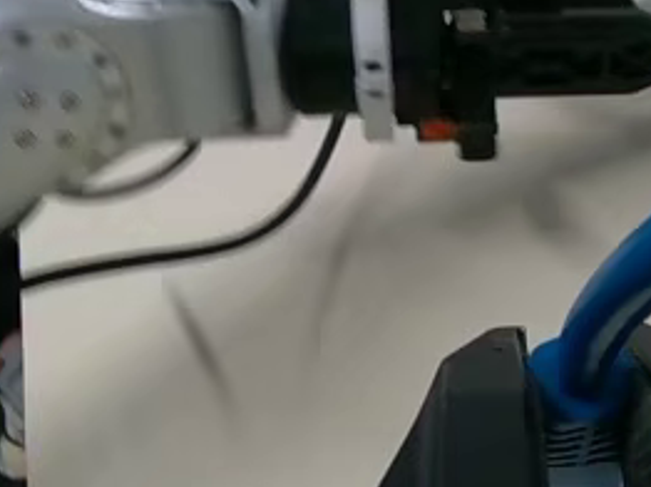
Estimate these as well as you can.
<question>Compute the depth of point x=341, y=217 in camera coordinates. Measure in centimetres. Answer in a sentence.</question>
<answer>The camera sees point x=341, y=217 at a depth of 38.6 centimetres.</answer>
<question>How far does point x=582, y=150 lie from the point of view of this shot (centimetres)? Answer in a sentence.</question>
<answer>Along the camera's viewing axis, point x=582, y=150 is 34.1 centimetres out.</answer>
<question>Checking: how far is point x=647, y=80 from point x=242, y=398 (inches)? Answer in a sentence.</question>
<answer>A straight line from point x=647, y=80 to point x=242, y=398 would be 6.8 inches long.</answer>
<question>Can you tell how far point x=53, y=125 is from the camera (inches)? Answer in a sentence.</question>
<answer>Point x=53, y=125 appears at a camera distance of 12.1 inches.</answer>
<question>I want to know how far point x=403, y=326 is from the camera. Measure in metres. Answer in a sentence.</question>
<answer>The distance from the camera to point x=403, y=326 is 0.317 metres.</answer>
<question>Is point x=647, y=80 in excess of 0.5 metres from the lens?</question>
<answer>no</answer>
